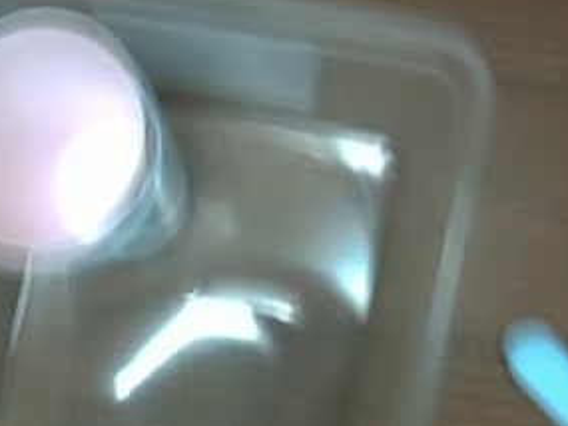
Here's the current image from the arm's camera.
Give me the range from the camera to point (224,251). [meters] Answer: Depth: 0.300 m.
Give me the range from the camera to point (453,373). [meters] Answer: Depth: 0.290 m.
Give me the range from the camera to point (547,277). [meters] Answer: Depth: 0.295 m.
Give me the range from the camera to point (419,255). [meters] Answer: Depth: 0.298 m.
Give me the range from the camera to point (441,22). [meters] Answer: Depth: 0.311 m.
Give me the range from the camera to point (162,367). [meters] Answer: Depth: 0.293 m.
